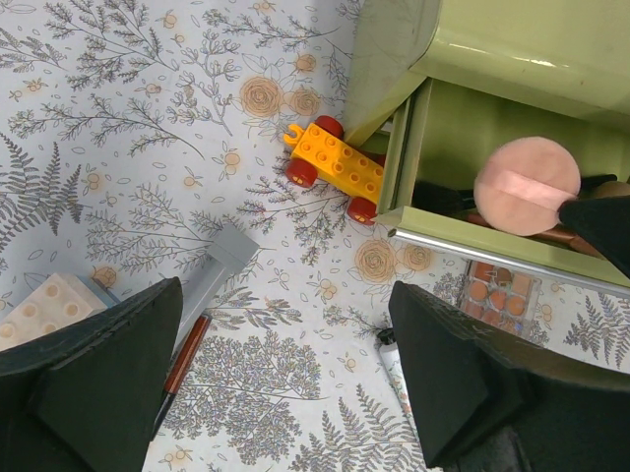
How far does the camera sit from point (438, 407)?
4.2in
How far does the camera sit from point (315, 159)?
14.1in
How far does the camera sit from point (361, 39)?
15.0in
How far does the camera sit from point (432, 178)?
12.6in
